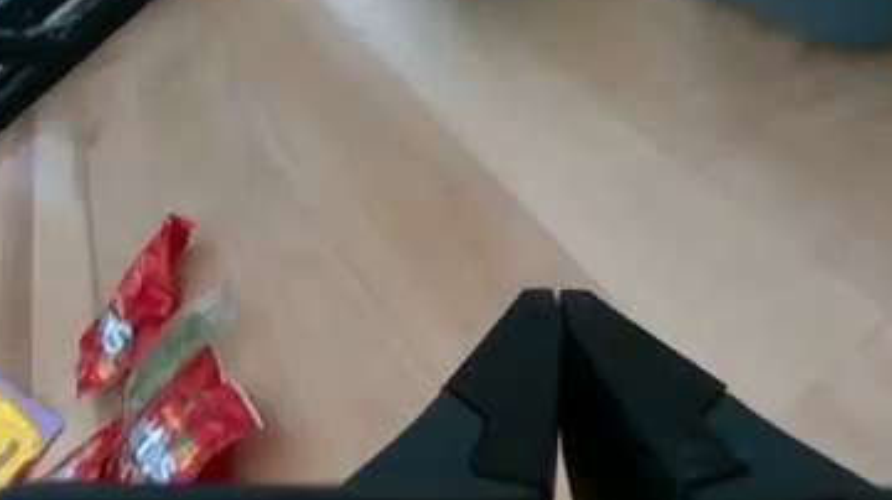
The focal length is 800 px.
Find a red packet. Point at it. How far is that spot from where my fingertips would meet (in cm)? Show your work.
Where the fingertips would meet: at (561, 314), depth ≈ 10.9 cm
Red packet: at (144, 303), depth ≈ 36.1 cm
Ahead = object depth − fingertip depth = 36.1 − 10.9 = 25.2 cm
Right of the fingertips ≈ -16.4 cm
Down from the fingertips ≈ 3.8 cm
Distance = √(ahead² + right² + down²) = √(25.2² + (-16.4)² + 3.8²) = 30.3 cm
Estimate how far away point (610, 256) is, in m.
0.253
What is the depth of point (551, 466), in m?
0.061
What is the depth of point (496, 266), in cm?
27.7
